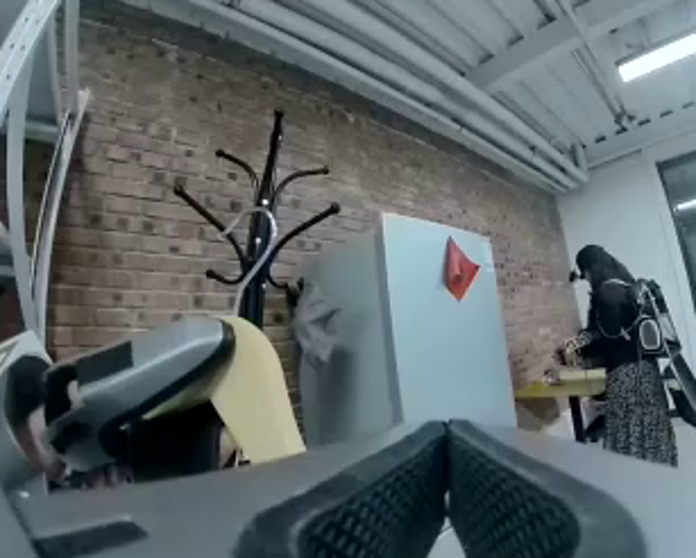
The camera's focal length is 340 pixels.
In camera coordinates, the point at (393, 96) has a depth of 173 centimetres.
Measured from the camera, the point at (486, 502) is 8 centimetres away.
The point at (554, 221) appears at a camera distance of 311 centimetres.
The Euclidean distance from the point at (486, 502) to the point at (554, 221) measures 375 centimetres.
Measured in 3D, the distance from the point at (257, 159) to the point at (617, 178) is 338 centimetres.
